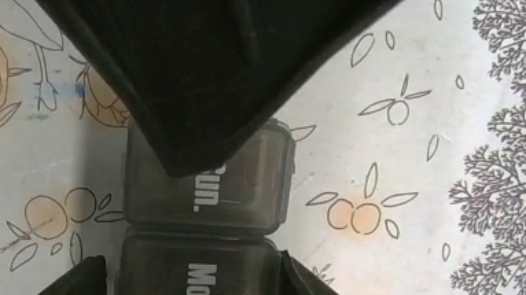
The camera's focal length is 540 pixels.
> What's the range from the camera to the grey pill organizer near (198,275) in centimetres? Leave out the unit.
13.2
